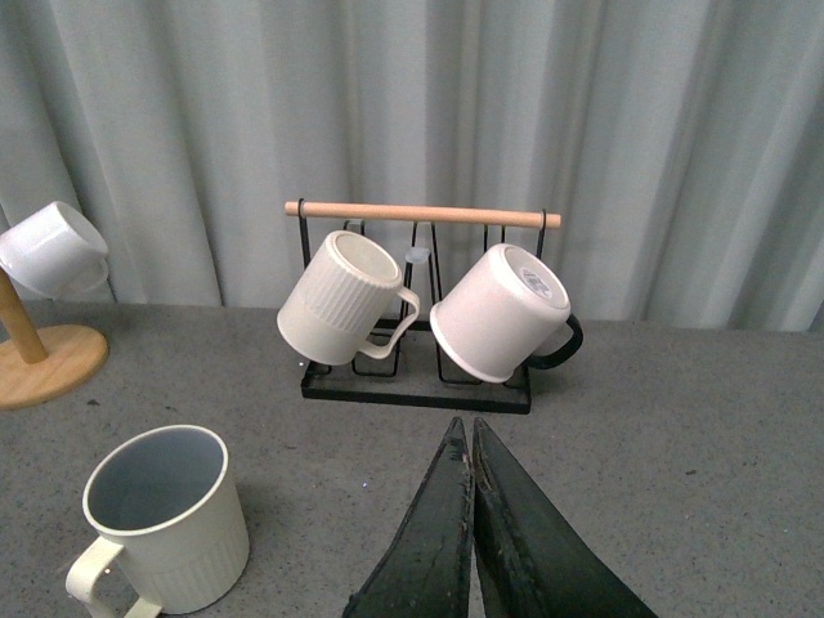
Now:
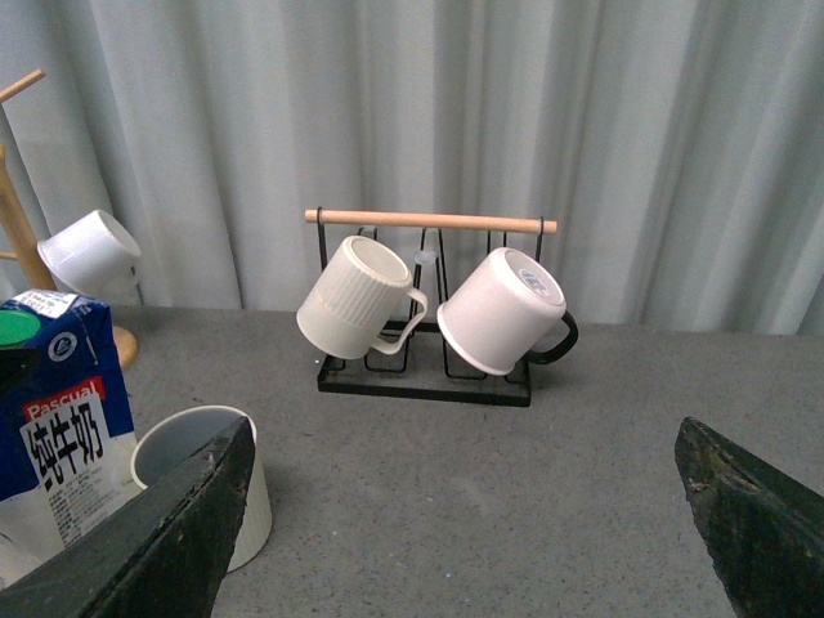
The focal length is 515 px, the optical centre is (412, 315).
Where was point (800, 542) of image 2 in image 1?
on the gripper
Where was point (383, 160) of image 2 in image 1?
[370, 146]
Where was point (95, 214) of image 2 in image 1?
[53, 206]
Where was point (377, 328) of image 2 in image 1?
[365, 331]
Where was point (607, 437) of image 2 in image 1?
[612, 447]
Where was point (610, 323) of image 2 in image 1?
[614, 320]
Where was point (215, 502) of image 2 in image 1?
on the gripper
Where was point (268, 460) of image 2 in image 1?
[246, 477]
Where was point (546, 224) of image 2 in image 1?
[549, 217]
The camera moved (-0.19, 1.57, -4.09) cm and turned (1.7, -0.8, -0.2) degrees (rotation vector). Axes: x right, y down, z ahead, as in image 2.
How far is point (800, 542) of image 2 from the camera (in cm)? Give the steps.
In image 1: it moves with the camera, so can't triangulate
Depth ≈ 7.0 cm
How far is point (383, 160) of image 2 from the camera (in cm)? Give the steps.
In image 1: (370, 146)
Lens distortion: small
Without the rotation = (370, 146) rotated by (-1.7, 0.8, 0.2) degrees = (378, 163)
Disparity in x = 378 − 383 = -5 px, too small to triangulate
Depth ≈ 60.9 cm
